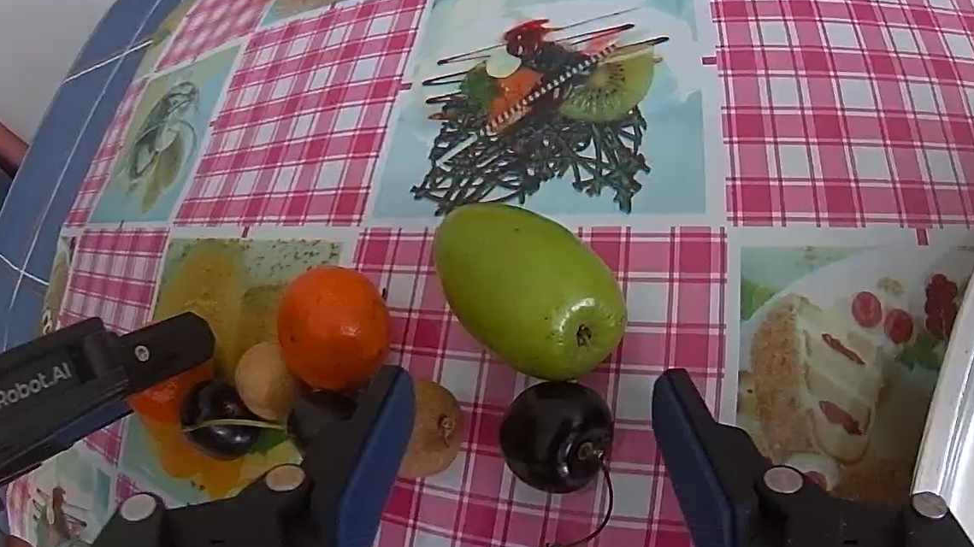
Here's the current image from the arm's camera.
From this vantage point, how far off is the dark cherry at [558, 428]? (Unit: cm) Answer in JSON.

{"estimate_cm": 11.5}

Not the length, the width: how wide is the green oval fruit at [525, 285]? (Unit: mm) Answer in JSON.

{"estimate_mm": 34}

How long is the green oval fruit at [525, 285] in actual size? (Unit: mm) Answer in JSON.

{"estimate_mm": 55}

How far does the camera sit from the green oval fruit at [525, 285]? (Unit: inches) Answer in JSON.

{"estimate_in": 4.7}

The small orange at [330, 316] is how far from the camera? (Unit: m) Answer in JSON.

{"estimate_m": 0.137}

